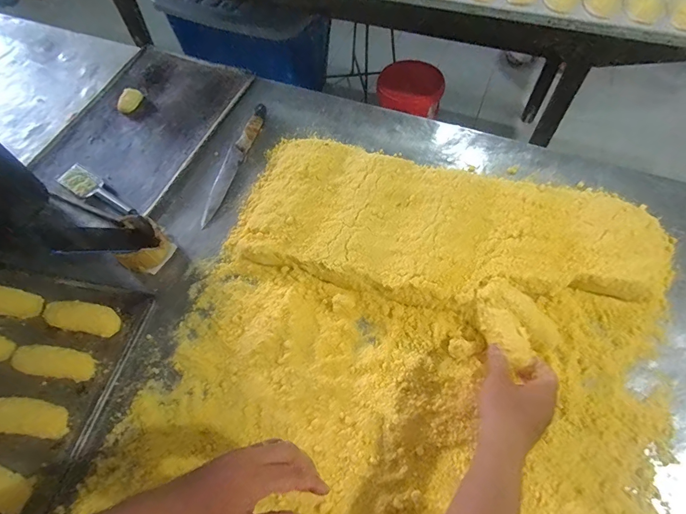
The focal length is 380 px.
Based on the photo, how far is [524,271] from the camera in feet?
1.882

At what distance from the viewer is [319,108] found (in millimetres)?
821

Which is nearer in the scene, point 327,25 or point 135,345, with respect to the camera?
point 135,345

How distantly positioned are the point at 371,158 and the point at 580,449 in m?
0.539

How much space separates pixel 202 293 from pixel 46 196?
39.4 cm

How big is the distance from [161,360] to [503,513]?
49.9 cm

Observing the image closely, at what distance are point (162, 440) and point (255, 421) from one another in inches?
5.36

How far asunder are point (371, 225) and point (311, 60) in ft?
5.436

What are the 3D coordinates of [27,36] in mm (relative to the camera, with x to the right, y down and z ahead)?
(-879, -613, 1022)

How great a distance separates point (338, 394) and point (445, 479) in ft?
0.555

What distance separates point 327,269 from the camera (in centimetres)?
60.0

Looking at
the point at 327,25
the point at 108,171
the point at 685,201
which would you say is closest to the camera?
the point at 685,201

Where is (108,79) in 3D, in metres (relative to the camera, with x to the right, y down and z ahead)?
(-0.576, -0.435, 0.905)

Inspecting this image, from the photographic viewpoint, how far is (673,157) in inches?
81.08

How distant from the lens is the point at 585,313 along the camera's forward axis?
1.895 feet

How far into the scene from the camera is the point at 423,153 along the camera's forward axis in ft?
2.452

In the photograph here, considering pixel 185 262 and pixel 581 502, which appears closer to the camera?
pixel 581 502

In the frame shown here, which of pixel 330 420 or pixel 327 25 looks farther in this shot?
pixel 327 25

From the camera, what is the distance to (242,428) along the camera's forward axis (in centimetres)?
52.0

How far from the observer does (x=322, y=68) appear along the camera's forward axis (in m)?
2.040

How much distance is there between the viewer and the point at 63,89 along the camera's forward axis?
900 millimetres

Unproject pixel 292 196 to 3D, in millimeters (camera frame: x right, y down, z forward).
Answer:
(-90, -106, 664)

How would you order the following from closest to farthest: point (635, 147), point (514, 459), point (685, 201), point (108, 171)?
point (514, 459)
point (685, 201)
point (108, 171)
point (635, 147)
